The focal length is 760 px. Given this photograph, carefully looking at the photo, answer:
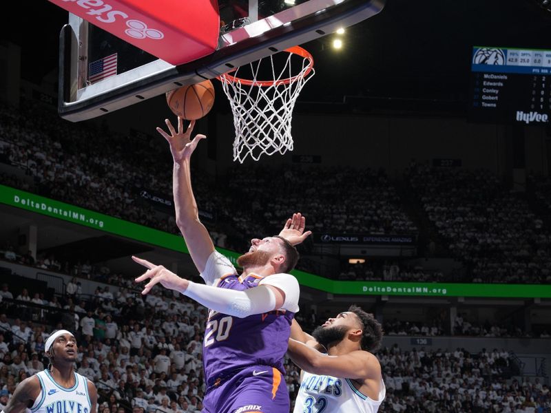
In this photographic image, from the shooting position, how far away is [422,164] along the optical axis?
3281 cm

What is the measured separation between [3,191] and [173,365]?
5.80 metres

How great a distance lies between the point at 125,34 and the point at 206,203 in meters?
22.4

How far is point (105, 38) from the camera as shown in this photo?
4.87m

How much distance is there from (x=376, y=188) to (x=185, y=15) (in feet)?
89.8

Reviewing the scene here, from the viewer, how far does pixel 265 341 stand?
13.3 feet

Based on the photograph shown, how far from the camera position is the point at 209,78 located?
14.9 ft

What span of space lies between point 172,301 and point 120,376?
6.17 metres

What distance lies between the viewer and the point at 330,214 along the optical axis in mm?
29609

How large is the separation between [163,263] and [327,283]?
18.8ft

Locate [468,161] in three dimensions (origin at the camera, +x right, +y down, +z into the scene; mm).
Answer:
(8388, -1966, 33250)

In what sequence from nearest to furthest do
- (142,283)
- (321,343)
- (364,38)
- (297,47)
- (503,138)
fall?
(321,343), (297,47), (142,283), (364,38), (503,138)

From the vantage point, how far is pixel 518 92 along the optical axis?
19.9m

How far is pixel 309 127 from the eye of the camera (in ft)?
108

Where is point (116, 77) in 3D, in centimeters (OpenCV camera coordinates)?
(-99, -81, 476)

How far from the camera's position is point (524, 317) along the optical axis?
2941 centimetres

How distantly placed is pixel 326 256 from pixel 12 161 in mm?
13433

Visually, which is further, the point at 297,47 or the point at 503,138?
the point at 503,138

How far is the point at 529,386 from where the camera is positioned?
944 inches

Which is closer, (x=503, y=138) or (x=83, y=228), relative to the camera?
(x=83, y=228)

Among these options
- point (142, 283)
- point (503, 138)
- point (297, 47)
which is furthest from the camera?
point (503, 138)

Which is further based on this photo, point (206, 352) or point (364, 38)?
point (364, 38)

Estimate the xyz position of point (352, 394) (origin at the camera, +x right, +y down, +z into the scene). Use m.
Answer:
(0.47, 1.15, 4.64)
